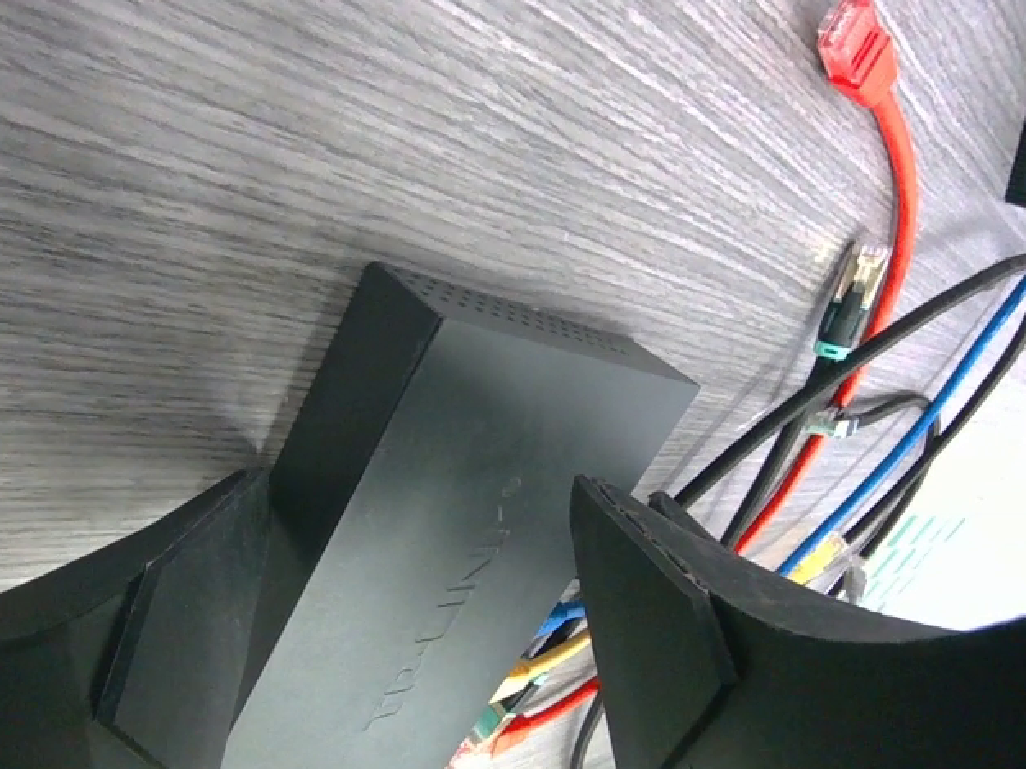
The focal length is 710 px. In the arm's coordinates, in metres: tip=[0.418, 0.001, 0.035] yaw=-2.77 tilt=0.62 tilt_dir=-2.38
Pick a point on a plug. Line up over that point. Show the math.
Plug: pixel (853, 40)
Where the gripper would land: (416, 482)
Offset right in the image ≈ 0.129 m
Offset up in the image ≈ 0.072 m
Image right, in the arm's axes = (cos(yaw), sin(yaw)) = (cos(-2.77), sin(-2.77)) = (-0.932, -0.363)
Image up, in the arm's axes = (-sin(yaw), cos(yaw)) = (0.363, -0.932)
Move = offset right × image right + offset up × image up = 0.129 × (-0.932, -0.363) + 0.072 × (0.363, -0.932) = (-0.094, -0.114) m
Goal = tip + move = (0.418, 0.001) + (-0.094, -0.114) = (0.324, -0.113) m
Distance to move = √((-0.094)² + (-0.114)²) = 0.148 m
Lined up to begin with (within 0.02 m)? 0.148 ≥ 0.02, so no
